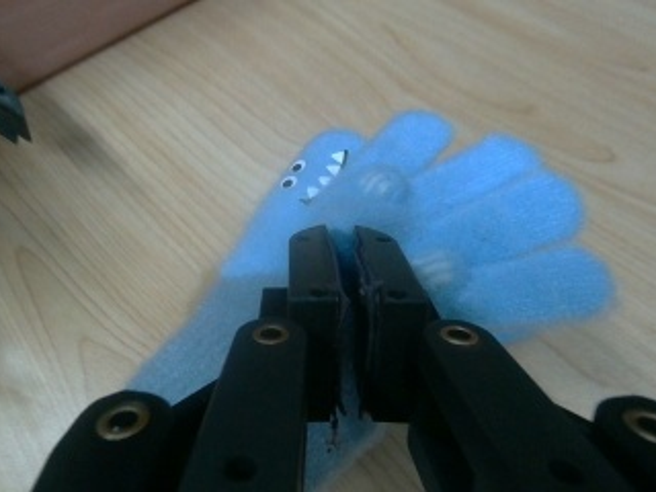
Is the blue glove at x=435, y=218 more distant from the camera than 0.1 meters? Yes
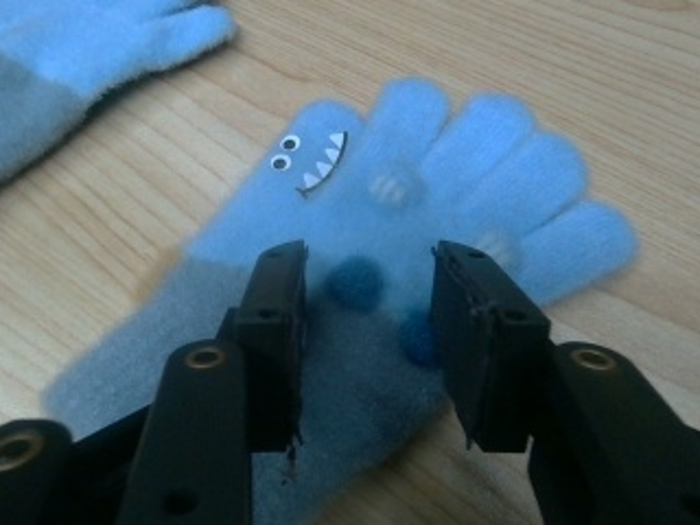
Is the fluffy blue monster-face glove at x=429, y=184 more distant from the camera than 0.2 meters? No
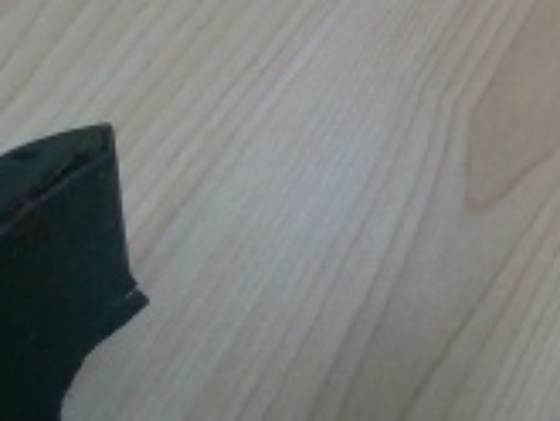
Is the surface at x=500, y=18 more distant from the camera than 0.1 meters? Yes
